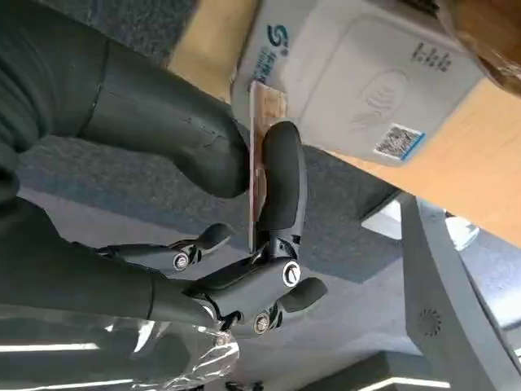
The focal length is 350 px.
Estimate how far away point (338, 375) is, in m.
3.331
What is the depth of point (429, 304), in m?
1.182
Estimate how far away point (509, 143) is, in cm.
26.1
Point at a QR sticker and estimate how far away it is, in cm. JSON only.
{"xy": [399, 142], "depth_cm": 20.9}
